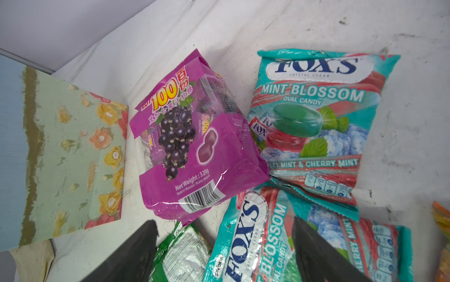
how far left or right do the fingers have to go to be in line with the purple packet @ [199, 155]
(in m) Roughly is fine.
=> left 0.03 m
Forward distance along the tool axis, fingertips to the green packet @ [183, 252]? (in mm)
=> about 56 mm
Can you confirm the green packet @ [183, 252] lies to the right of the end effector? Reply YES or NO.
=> NO
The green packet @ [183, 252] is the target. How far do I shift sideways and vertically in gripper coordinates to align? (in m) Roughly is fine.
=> left 0.05 m / down 0.12 m
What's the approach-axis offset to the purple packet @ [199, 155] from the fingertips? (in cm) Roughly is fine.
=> about 8 cm
